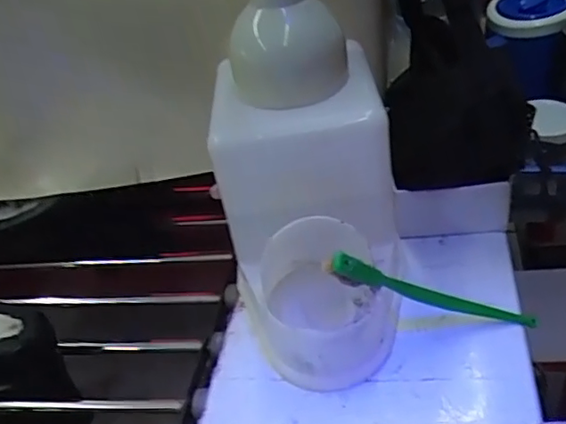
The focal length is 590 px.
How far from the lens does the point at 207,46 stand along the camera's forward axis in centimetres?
51.2

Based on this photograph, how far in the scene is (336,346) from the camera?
17.15 inches

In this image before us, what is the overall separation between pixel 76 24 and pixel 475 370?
0.414 meters

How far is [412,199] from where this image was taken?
514 millimetres

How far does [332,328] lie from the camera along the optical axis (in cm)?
43.9

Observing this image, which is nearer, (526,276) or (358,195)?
(358,195)

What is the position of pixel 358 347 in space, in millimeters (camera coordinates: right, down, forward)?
(56, 100, 433)

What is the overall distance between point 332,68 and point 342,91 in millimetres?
22

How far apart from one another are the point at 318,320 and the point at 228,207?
0.357 ft

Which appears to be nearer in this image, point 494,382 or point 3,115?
point 494,382

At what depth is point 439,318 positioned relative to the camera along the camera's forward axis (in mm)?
457

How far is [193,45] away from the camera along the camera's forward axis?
0.510 meters

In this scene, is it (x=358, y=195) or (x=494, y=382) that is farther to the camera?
(x=358, y=195)

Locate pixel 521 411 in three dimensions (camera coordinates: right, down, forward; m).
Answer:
(0.161, 0.135, 0.392)

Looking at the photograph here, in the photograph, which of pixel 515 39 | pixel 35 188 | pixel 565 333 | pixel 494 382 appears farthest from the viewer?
pixel 565 333

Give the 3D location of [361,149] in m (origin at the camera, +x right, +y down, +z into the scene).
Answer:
(0.057, -0.046, 0.431)

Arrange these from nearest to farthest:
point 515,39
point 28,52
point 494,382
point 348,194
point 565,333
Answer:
point 494,382 → point 348,194 → point 28,52 → point 515,39 → point 565,333

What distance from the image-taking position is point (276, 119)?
42.5 centimetres

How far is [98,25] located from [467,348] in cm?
38.8

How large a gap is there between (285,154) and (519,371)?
0.749 ft

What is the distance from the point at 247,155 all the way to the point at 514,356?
24.3 cm

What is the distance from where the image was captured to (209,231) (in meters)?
0.686

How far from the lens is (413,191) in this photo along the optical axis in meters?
0.507
